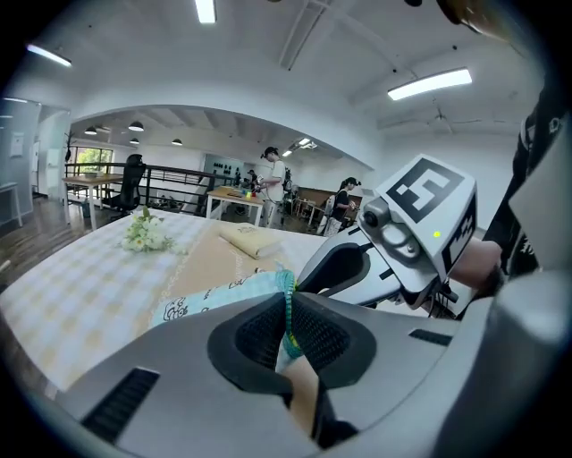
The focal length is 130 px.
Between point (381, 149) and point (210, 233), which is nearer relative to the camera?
point (210, 233)

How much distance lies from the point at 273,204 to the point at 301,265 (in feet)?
6.379

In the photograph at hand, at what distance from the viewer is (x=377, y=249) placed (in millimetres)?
115

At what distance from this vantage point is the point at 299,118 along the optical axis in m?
2.319

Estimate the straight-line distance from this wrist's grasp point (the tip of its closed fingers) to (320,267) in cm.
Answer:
5.4

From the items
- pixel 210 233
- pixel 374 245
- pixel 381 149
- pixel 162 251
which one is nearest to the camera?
pixel 374 245

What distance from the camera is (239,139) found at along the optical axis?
4.345 meters

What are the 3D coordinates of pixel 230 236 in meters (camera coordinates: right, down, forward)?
(-0.215, 0.034, 0.503)

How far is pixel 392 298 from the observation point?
94mm

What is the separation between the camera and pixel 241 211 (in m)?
4.010

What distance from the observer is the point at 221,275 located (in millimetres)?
322

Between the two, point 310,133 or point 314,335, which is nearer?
point 314,335

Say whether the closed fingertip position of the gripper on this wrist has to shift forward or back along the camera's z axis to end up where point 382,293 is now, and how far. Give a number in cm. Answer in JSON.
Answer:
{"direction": "back", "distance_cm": 1.9}

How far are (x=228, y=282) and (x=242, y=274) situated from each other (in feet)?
0.171

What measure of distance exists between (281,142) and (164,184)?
4.421 metres

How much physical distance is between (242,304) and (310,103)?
3.494 meters

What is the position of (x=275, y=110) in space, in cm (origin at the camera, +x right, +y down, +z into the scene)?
(-19.0, -230.7, 215.5)

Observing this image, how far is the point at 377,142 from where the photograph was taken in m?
2.924

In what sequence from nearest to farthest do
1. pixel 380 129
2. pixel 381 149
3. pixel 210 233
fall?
pixel 210 233
pixel 380 129
pixel 381 149

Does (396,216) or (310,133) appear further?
(310,133)

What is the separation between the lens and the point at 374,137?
2.847 meters

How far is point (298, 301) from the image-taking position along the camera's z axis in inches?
3.76

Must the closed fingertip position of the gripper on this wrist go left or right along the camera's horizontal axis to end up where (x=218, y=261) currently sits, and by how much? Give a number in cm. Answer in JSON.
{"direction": "left", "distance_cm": 20.8}

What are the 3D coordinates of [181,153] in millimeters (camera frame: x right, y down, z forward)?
(-3813, -2746, 3878)

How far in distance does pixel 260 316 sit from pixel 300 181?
6.085 m

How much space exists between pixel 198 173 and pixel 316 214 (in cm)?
408.2

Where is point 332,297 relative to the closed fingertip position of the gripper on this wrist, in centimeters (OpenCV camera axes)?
(3.7, 1.2, 0.5)
